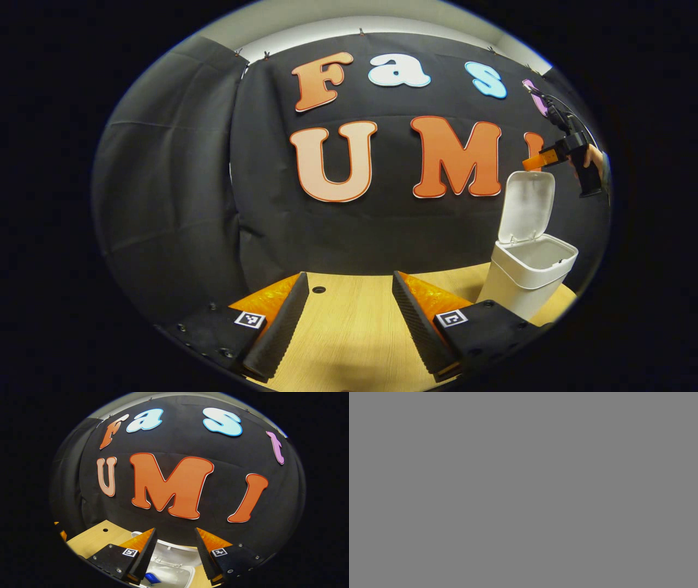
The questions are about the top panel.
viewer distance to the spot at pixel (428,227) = 57.0cm.
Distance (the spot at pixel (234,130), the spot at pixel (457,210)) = 94.8cm.
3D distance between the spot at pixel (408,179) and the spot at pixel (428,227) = 21.1cm.
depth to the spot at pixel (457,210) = 53.5cm.
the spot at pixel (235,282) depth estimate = 53.6cm.
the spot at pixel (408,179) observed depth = 53.9cm.
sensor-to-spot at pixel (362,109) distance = 51.4cm.
